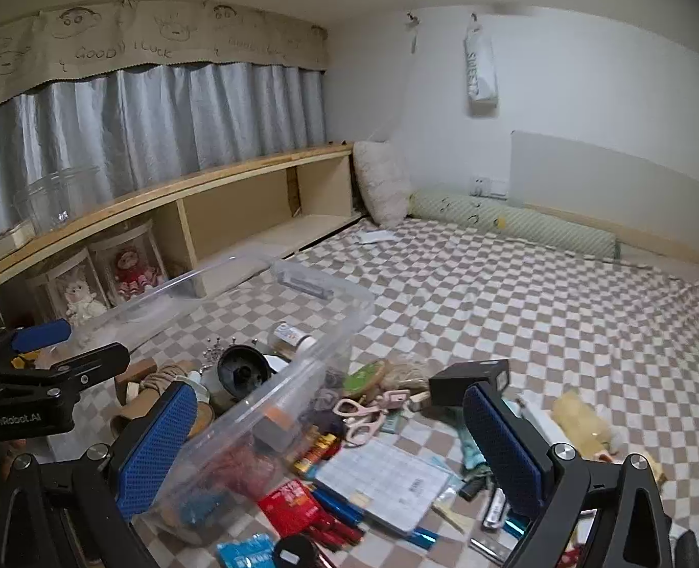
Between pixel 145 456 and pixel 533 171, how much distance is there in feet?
4.456

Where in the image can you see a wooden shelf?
(227, 182)

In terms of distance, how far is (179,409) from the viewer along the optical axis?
0.297ft

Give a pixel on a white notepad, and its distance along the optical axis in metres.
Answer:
[385,484], 0.326 metres

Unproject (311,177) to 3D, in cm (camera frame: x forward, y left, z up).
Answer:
(121.1, 14.9, 42.9)

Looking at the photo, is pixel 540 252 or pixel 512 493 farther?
pixel 540 252

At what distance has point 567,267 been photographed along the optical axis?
0.853 metres

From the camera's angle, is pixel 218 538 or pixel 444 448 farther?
pixel 444 448

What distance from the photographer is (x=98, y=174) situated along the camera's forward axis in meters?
0.621

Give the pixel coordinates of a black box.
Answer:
(472, 377)

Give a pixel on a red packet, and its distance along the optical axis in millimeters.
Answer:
(293,504), 298 millimeters

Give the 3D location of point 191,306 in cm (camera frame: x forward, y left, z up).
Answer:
(43.7, 24.0, -3.3)

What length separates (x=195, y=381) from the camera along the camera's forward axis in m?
0.353

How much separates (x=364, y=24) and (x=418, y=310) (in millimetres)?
1305

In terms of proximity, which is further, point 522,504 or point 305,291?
point 305,291

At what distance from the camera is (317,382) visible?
34.2 cm

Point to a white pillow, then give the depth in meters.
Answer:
(380, 182), 1.109 meters

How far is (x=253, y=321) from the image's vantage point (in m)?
0.524

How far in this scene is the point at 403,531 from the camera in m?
0.264

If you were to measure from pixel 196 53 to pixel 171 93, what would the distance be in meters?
0.168

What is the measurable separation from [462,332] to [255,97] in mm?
1101

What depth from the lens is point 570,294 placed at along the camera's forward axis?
710 millimetres
